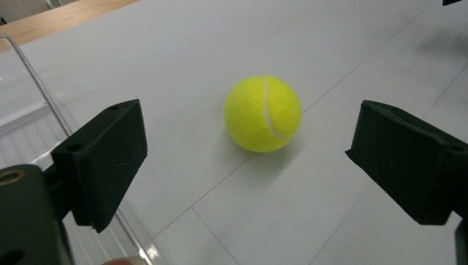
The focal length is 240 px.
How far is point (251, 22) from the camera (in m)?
0.338
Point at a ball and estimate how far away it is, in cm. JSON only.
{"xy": [263, 113], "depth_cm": 18.0}
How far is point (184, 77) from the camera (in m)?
0.270
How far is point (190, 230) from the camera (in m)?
0.179
